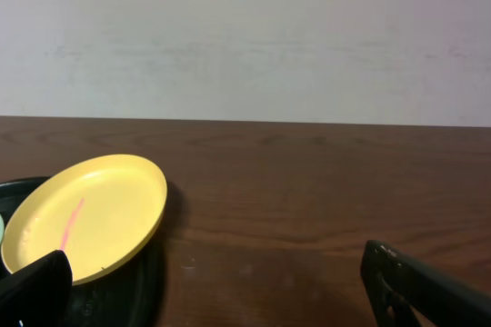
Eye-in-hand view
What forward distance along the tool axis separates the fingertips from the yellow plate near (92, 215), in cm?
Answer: about 22.6 cm
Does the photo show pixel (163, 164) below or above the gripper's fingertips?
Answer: above
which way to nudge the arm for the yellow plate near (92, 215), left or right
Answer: left
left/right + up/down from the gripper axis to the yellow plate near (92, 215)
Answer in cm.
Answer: left 14.1 cm; down 13.7 cm
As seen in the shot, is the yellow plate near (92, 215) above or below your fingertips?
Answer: above
